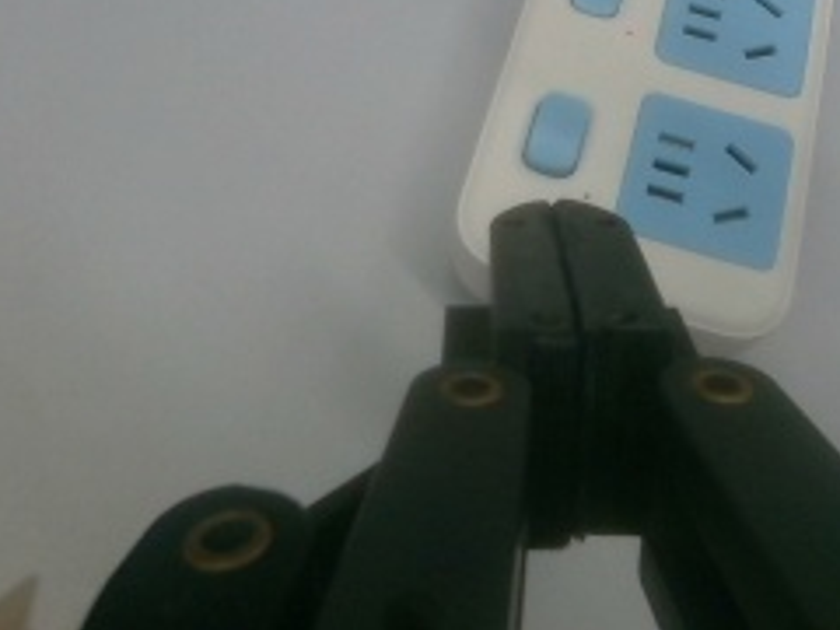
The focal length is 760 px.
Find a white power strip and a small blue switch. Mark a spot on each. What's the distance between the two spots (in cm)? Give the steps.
White power strip: pixel (659, 89), depth ≈ 17.1 cm
Small blue switch: pixel (561, 117), depth ≈ 16.5 cm
Offset across the image ≈ 2.4 cm
Depth offset = 17.1 - 16.5 = 0.6 cm
Straight-line distance = sqrt(offset across the image^2 + depth offset^2) = sqrt(2.4^2 + 0.6^2) = 2.5 cm
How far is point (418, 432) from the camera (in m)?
0.07
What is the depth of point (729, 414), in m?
0.07
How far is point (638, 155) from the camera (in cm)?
16.4
